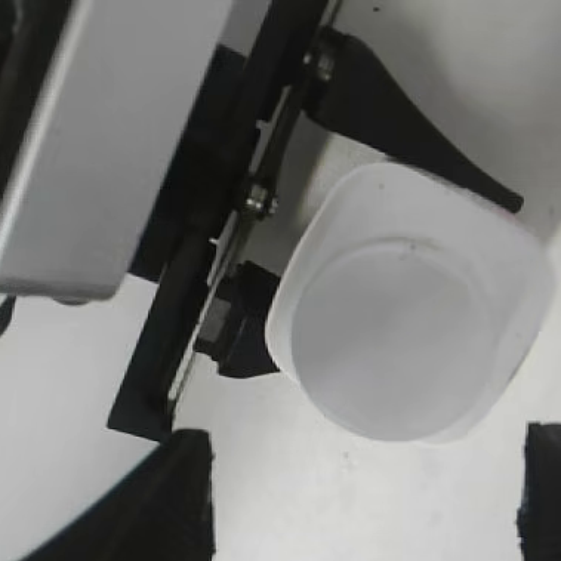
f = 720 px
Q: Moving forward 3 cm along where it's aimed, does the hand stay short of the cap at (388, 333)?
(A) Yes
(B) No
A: (B)
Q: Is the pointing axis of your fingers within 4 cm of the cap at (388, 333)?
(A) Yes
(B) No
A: (A)
